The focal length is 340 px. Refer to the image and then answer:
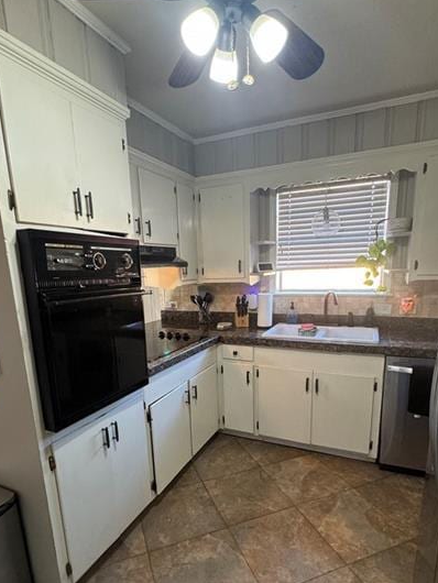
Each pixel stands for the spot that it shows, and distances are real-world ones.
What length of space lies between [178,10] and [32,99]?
0.81m

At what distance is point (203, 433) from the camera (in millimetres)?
2555

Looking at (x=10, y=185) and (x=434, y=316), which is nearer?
(x=10, y=185)

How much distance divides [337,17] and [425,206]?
1.38 metres

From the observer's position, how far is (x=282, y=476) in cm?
230

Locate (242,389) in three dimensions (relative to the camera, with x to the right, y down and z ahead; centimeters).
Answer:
(20, 84, 274)

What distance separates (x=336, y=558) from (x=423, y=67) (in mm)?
2864

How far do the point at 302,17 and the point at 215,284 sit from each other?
2041 millimetres

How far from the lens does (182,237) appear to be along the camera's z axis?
2.97m

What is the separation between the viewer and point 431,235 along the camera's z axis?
2582mm

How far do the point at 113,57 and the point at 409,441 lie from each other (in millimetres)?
2933

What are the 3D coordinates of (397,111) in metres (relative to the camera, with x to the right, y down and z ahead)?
(1.29, -1.26, 2.69)

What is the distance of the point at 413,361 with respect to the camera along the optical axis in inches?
87.6

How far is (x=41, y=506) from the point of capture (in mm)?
1324

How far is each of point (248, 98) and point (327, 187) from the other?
993 millimetres

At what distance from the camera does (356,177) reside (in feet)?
9.31

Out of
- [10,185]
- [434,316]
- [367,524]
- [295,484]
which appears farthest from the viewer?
[434,316]

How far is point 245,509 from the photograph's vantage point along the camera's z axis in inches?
77.6

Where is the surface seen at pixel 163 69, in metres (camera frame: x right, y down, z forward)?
(-0.33, -1.26, 2.20)

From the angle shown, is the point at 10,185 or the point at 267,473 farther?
the point at 267,473

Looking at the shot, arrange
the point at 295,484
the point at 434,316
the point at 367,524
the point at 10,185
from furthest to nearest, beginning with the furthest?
the point at 434,316
the point at 295,484
the point at 367,524
the point at 10,185

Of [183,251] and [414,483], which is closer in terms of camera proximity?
[414,483]

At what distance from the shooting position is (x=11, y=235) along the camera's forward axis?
1288 mm
